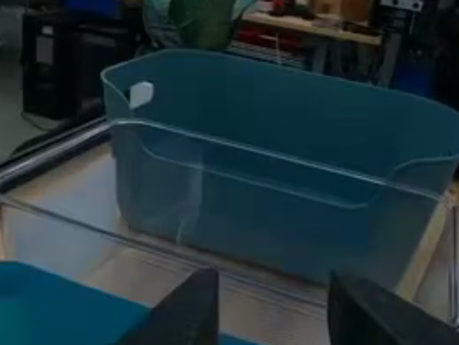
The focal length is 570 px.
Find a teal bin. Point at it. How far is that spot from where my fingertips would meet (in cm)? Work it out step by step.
Where the fingertips would meet: pixel (284, 300), depth ≈ 11.0 cm
Teal bin: pixel (287, 166), depth ≈ 38.1 cm
Forward = object depth - fingertip depth = 38.1 - 11.0 = 27.1 cm
Right of the fingertips ≈ 2.7 cm
Down from the fingertips ≈ -4.2 cm
Straight-line distance = sqrt(forward^2 + right^2 + down^2) = sqrt(27.1^2 + 2.7^2 + (-4.2)^2) = 27.6 cm
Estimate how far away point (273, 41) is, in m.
3.366
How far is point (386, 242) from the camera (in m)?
0.384
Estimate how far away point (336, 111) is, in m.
0.531
